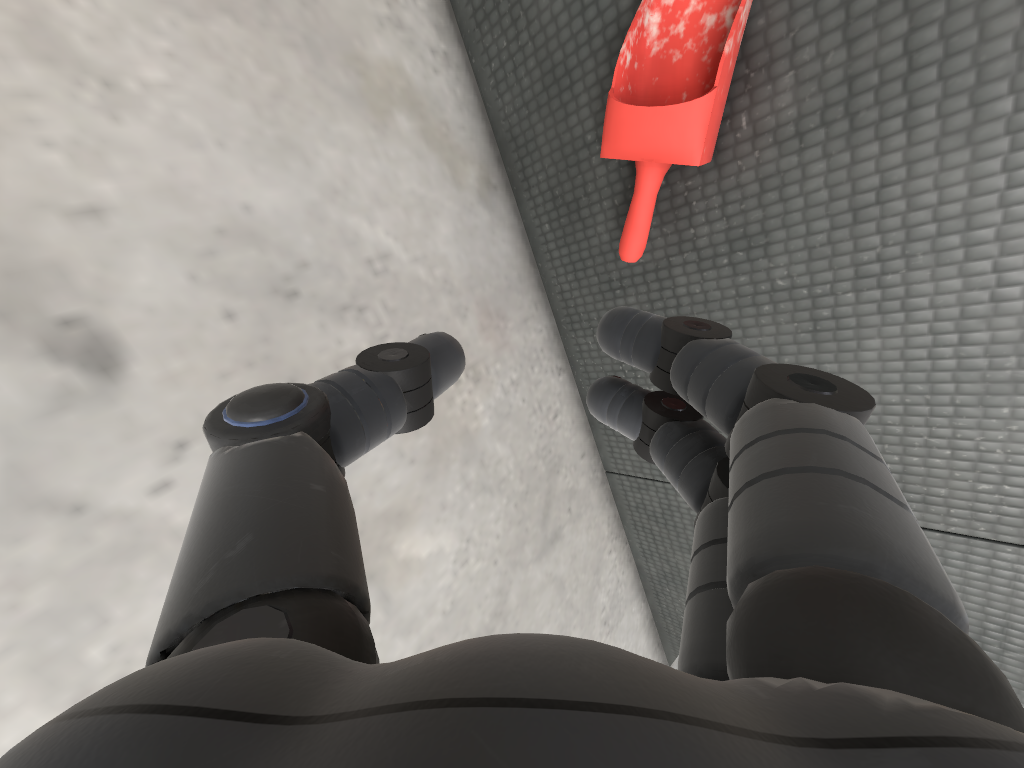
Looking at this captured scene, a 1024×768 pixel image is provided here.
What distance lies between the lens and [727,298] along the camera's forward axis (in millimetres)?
375

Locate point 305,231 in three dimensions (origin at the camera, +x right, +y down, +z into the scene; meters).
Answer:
(-0.172, -0.127, 0.306)

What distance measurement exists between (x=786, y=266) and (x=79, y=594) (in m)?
0.567

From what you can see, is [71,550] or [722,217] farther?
[722,217]

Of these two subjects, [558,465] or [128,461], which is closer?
[128,461]

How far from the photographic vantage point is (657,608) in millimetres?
720

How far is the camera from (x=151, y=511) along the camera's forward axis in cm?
24.0

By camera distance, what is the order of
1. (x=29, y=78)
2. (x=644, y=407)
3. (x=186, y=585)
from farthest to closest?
(x=29, y=78) > (x=644, y=407) > (x=186, y=585)

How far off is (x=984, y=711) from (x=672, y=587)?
0.754m

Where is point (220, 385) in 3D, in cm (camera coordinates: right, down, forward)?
(-21.1, 0.1, 26.5)

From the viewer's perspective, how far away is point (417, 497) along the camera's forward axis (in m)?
0.377

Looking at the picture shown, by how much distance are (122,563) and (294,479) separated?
274mm

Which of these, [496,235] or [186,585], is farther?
[496,235]

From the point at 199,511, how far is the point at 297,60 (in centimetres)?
39.3

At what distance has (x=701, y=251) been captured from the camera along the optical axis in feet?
1.211

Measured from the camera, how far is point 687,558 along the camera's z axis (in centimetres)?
59.9

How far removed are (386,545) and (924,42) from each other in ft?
1.795

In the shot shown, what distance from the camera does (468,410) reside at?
0.425 meters

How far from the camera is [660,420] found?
0.129 meters

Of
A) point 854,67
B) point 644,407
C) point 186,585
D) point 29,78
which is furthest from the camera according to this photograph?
point 854,67

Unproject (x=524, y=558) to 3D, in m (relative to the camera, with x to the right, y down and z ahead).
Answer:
(0.017, 0.233, 0.490)

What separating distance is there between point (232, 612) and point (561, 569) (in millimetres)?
565

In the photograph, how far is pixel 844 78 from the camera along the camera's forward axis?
0.260m
